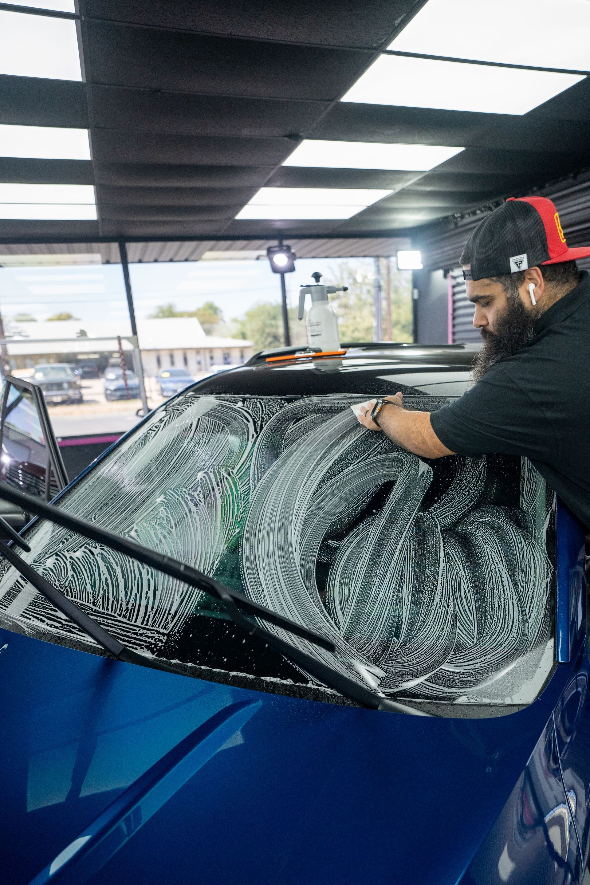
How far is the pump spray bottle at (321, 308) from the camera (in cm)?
164.3
